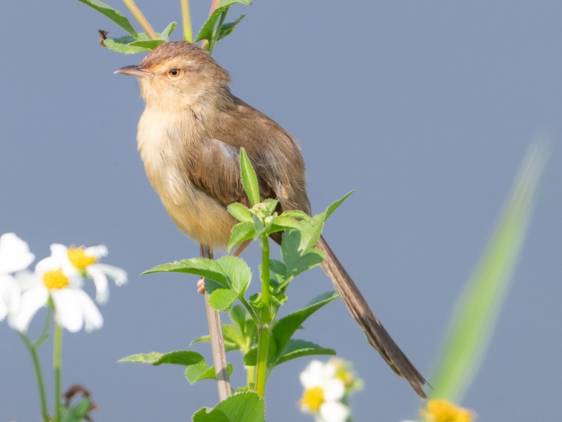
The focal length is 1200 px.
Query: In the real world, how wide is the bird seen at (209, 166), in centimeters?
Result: The bird seen at (209, 166): about 3.8 cm.
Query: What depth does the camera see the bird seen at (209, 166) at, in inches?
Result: Maybe 12.4 in.
